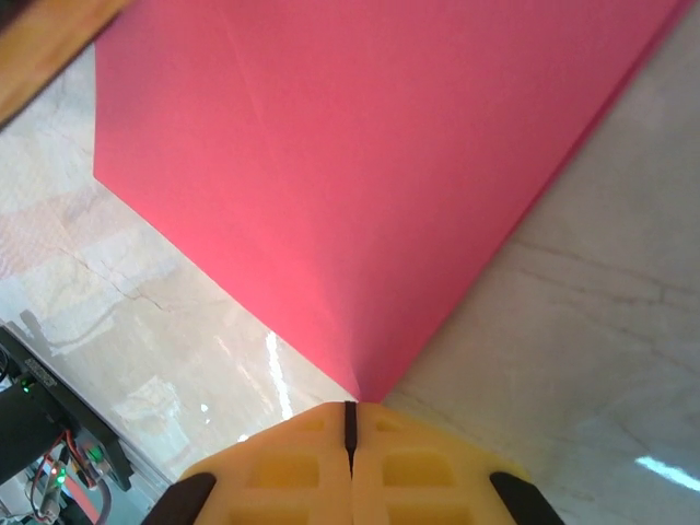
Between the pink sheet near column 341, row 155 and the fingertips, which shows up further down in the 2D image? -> The fingertips
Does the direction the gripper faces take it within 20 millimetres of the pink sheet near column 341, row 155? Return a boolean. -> False
